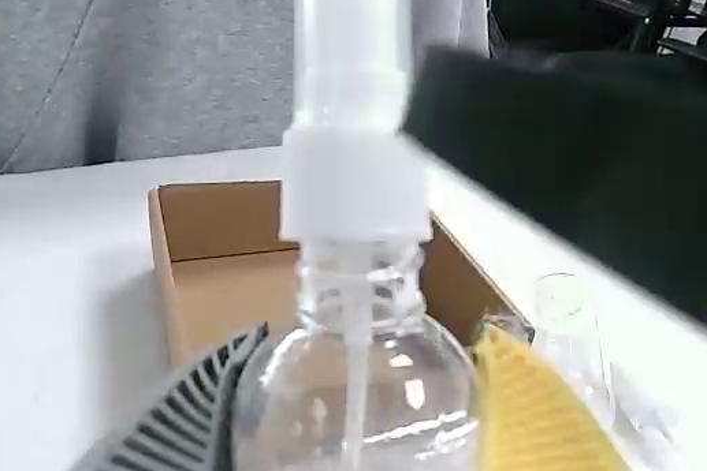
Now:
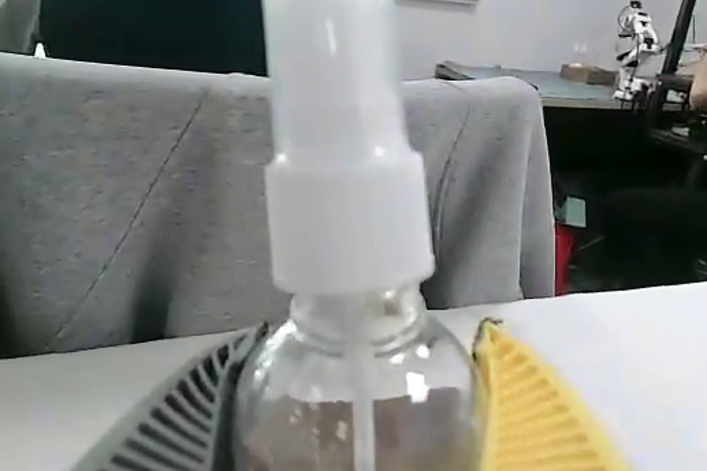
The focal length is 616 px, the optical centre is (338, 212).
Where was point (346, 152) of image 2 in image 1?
moved
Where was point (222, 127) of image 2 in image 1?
out of view
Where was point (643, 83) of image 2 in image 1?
out of view
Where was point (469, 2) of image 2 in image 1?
out of view
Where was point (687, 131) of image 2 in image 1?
out of view
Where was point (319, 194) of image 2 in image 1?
moved
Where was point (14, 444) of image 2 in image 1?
out of view
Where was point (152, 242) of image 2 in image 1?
[95, 64]
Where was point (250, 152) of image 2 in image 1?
out of view
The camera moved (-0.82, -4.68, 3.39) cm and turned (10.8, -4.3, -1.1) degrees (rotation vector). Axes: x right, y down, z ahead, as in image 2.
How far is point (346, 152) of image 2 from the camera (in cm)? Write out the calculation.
Same point in image 1: it moved, so can't triangulate
Depth by eye ≈ 9.2 cm
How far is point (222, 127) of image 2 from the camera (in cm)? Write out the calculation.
Same point in image 1: out of view, so can't triangulate
Depth by eye ≈ 42.4 cm
